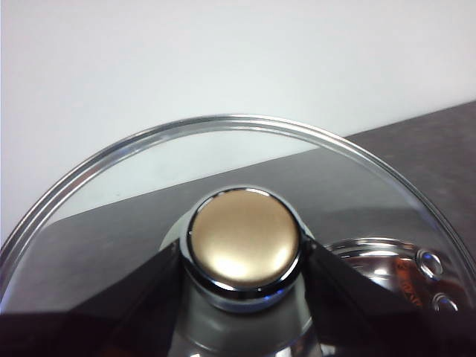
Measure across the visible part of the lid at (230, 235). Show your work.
Actual span ≈ 26.3 cm
Edges: (8, 238), (455, 232)
Apparent span = √((455 − 8)² + (238 − 232)²) = 447 px
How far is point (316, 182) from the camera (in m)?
0.750
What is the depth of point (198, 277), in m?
0.101
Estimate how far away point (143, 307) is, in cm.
8.7
